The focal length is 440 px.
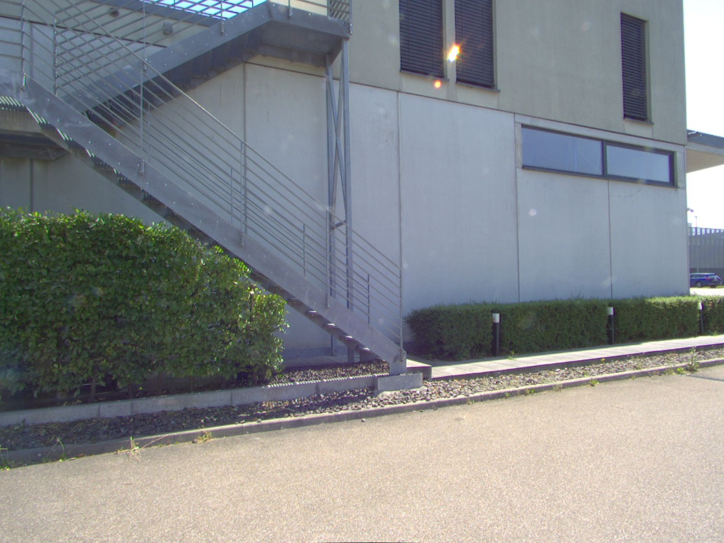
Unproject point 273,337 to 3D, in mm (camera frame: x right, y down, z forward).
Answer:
(-1052, 765, 5304)

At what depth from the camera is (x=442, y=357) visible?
751cm

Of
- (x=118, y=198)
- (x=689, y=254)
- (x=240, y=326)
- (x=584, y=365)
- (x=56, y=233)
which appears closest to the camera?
(x=56, y=233)

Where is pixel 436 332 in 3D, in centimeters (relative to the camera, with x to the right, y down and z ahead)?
(126, 100, 748)

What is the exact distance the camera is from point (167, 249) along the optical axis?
15.3 feet

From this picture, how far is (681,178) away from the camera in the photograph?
11.9 meters

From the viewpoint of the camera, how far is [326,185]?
26.0 feet

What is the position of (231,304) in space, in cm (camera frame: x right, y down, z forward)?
(-145, 35, 495)

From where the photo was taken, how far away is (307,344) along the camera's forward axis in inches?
300

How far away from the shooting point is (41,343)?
14.2 ft

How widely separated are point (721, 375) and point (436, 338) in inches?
177

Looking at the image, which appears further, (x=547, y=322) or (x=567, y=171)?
(x=567, y=171)

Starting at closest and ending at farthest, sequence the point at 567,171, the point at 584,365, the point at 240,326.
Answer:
1. the point at 240,326
2. the point at 584,365
3. the point at 567,171

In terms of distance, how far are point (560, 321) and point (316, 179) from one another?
17.0ft

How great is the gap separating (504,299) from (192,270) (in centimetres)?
667

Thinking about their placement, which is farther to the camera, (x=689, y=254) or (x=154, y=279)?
(x=689, y=254)

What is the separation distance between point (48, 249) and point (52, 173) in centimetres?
271

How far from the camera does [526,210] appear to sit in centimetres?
969

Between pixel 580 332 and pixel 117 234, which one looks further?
pixel 580 332

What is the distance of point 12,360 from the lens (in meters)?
4.18

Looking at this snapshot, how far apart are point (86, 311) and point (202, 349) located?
1.16 metres

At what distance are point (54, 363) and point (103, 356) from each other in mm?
713

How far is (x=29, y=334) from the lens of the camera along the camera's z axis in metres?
4.24
